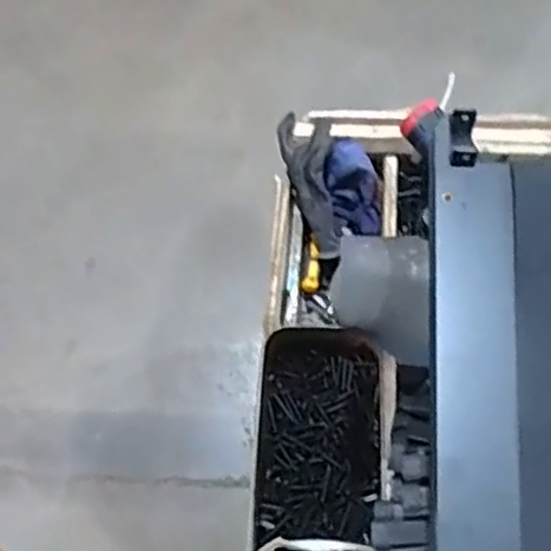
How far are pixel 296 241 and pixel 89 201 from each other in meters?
0.90

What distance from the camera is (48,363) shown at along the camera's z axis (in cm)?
150.9

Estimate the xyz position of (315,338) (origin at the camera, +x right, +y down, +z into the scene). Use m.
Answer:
(0.044, 0.067, 0.807)

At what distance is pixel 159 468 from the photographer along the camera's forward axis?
141.7cm

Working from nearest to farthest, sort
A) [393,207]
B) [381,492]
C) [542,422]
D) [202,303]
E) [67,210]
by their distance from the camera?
[542,422] → [381,492] → [393,207] → [202,303] → [67,210]

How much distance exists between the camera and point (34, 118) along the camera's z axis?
1775 mm

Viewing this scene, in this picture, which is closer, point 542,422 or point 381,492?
point 542,422

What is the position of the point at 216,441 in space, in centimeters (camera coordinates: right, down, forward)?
(-10.8, 31.2, 142.7)

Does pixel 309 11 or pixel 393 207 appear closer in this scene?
pixel 393 207

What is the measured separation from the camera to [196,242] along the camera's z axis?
1642mm

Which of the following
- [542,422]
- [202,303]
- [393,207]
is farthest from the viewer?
[202,303]

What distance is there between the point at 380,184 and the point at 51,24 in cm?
114.1

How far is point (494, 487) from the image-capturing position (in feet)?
1.58

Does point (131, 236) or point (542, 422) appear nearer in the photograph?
point (542, 422)

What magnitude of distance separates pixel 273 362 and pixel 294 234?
0.19m

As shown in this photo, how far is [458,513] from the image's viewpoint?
1.528 feet

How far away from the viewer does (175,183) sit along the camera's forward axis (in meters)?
1.78

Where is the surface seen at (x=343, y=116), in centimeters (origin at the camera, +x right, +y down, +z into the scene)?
(8.7, -20.1, 94.2)

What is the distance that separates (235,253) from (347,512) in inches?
36.11

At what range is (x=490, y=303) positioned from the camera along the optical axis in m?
0.53

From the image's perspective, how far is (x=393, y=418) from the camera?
0.74m

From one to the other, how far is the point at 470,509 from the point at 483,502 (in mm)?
11

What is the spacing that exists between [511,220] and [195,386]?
102.0cm
